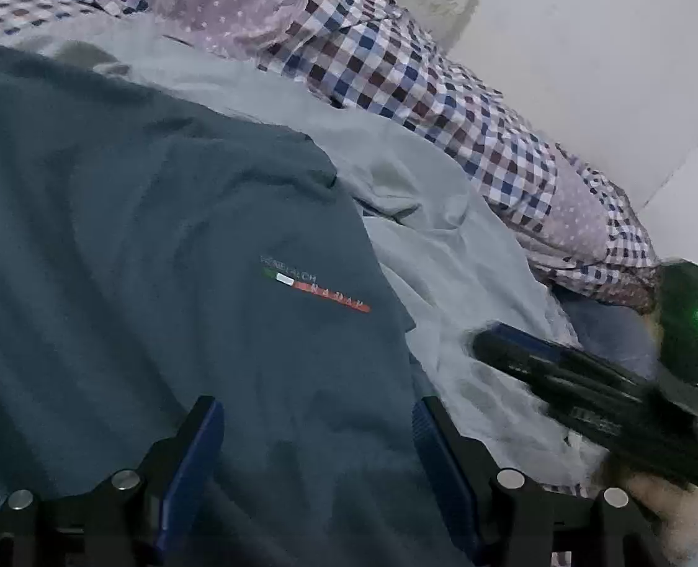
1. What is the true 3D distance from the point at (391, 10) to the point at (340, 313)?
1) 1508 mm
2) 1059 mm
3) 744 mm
3)
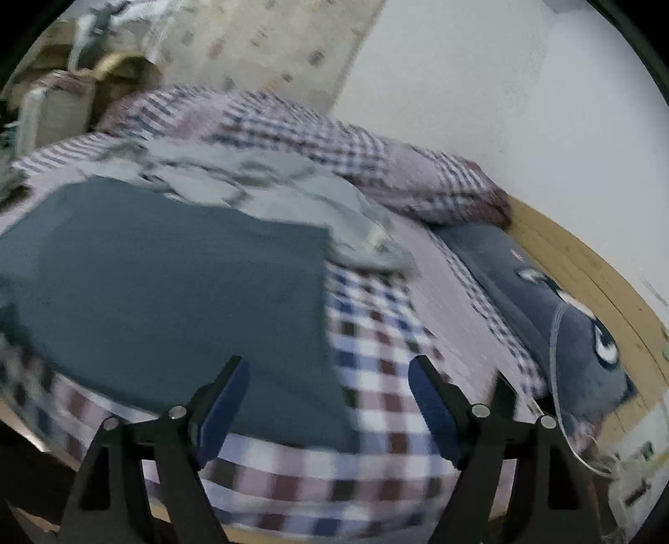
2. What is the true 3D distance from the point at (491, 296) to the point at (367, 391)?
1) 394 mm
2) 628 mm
2)
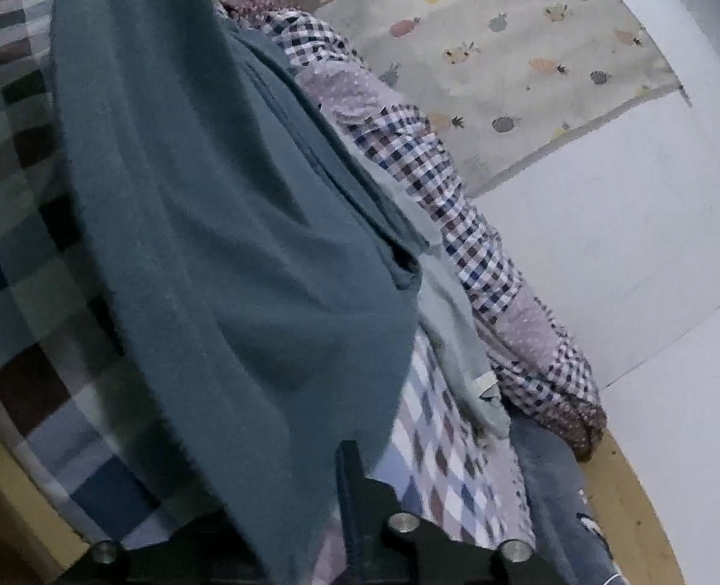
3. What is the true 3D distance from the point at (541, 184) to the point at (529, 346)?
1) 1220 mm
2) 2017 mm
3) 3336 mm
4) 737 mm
4)
